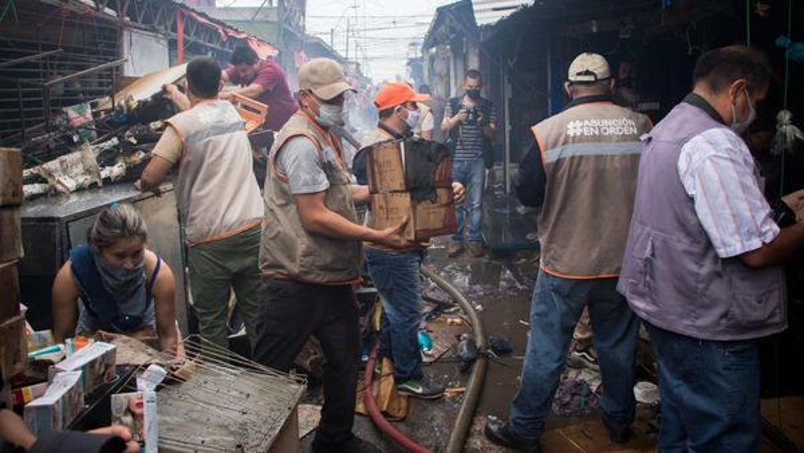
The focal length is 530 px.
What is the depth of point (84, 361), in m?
2.072
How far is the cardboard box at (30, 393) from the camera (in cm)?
183.6
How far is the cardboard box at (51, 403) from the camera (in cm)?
179.6
